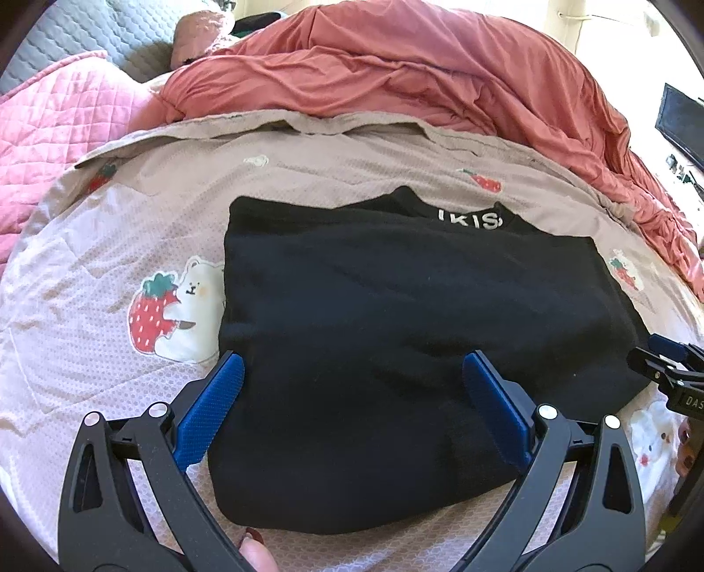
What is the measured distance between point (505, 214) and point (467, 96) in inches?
13.54

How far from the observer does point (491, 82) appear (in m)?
0.40

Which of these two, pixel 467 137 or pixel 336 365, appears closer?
pixel 336 365

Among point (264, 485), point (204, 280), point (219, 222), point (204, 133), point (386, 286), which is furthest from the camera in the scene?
point (204, 133)

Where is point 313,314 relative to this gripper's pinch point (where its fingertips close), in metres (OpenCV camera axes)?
(-0.019, -0.018, 0.005)

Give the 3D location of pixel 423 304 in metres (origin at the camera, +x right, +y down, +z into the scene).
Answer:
(0.039, 0.013, 0.143)

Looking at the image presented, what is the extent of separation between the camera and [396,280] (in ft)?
0.51

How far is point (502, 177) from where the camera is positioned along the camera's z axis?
0.38 metres

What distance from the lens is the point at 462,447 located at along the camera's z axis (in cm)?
10.1

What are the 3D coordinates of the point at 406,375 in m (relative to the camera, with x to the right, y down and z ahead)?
(0.026, 0.044, 0.118)

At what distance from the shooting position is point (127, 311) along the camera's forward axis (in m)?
0.15

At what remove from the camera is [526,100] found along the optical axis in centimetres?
41.1

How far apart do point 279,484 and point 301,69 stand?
545 millimetres

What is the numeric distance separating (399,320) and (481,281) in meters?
0.07

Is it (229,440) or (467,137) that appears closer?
(229,440)

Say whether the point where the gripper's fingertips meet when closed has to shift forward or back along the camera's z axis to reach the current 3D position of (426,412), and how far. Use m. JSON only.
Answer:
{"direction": "back", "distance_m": 0.019}

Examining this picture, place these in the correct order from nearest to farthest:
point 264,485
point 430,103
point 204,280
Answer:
1. point 264,485
2. point 204,280
3. point 430,103

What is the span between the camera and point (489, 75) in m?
0.39

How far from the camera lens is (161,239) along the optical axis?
0.20 m

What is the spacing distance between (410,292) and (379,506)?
112 millimetres

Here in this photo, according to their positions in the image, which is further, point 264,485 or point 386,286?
point 386,286

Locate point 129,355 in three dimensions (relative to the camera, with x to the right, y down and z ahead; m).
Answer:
(-0.148, 0.050, 0.130)

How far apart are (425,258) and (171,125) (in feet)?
1.32

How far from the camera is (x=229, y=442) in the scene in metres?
0.09

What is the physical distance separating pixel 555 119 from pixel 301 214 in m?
0.71

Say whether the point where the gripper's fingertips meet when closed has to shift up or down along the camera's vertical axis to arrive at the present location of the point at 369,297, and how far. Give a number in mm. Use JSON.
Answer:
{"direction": "up", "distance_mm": 26}

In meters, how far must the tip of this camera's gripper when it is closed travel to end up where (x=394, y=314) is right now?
0.03
